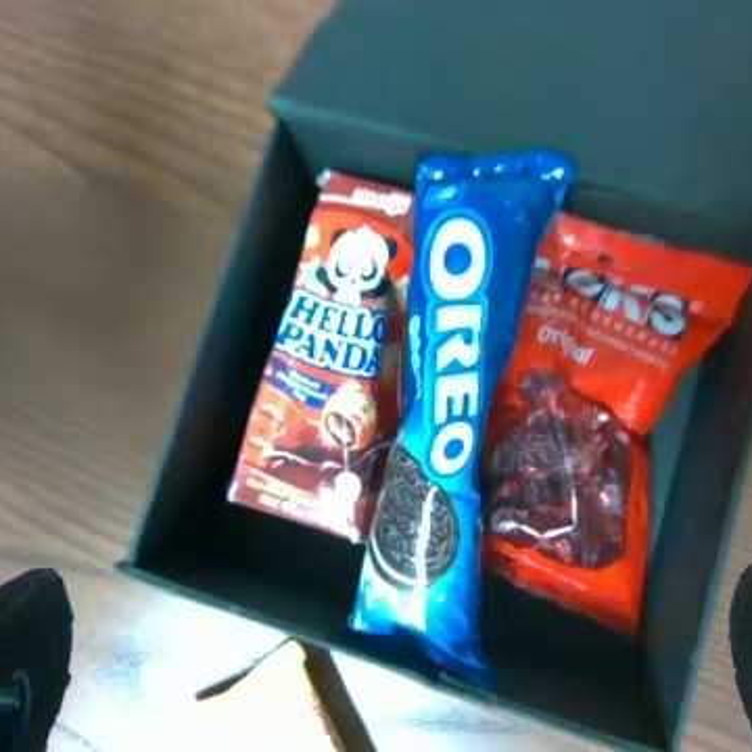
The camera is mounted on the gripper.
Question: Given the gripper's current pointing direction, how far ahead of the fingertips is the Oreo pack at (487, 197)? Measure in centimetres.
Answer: about 16.7 centimetres

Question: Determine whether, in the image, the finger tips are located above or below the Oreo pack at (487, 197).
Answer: below

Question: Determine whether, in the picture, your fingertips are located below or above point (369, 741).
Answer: above

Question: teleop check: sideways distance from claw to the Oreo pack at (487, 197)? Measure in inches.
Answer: right: 1.3 inches

